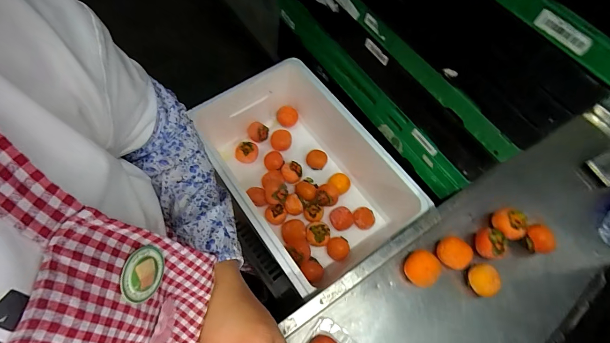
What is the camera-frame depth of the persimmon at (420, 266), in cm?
48.4
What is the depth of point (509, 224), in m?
0.50
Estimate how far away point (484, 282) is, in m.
0.47
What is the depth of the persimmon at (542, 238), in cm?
51.3
